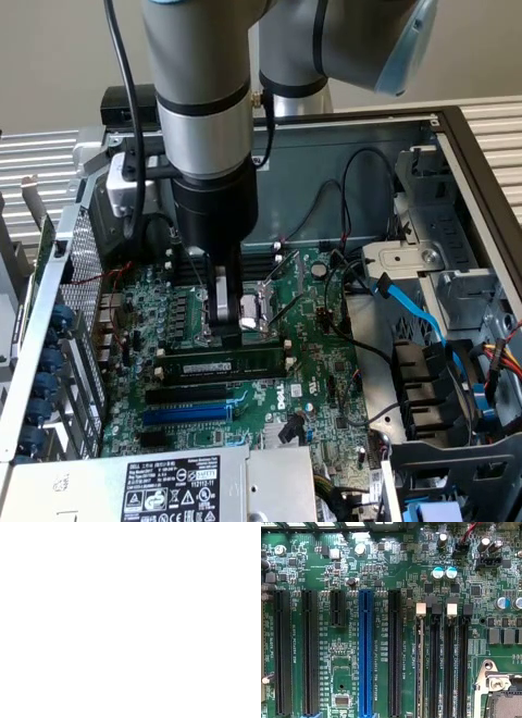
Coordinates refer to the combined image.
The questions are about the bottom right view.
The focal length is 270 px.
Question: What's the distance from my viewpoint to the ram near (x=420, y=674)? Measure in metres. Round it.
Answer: 0.19 metres or so.

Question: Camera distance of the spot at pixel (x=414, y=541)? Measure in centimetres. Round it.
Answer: Maybe 20 centimetres.

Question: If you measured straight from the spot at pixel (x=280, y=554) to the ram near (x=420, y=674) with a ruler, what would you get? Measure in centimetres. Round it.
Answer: approx 13 centimetres

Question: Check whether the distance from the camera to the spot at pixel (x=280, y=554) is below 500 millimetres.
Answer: Yes

